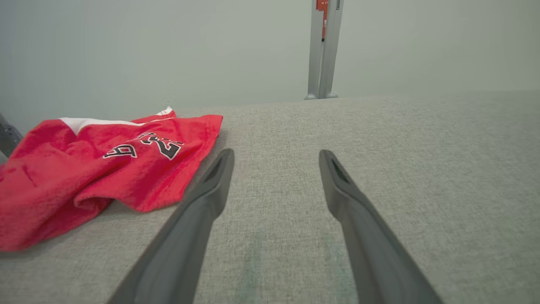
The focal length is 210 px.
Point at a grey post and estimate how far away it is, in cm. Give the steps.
Pixel: (322, 51)
Edge pixels: (309, 48), (336, 50)
Apparent size = √((336 − 309)² + (50 − 48)²) = 27 px
Actual size ≈ 7.7 cm
Depth = focal length × actual size ÷ apparent size = 210 × 7.7 ÷ 27 = 59.9 cm
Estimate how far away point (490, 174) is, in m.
0.171
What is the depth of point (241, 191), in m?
0.175
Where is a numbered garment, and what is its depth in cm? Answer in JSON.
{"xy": [97, 168], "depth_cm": 15.4}
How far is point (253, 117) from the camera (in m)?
0.284
